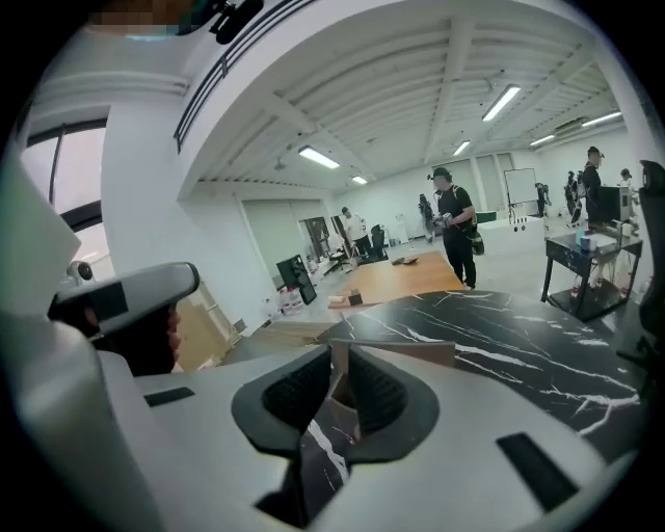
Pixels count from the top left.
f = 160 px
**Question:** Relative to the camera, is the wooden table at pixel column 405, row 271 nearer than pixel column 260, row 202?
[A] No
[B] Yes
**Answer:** B

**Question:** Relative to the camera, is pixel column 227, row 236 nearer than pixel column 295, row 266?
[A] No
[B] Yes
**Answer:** B

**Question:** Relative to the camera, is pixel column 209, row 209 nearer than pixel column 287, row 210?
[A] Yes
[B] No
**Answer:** A

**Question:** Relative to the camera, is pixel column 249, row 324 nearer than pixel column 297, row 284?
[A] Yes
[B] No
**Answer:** A

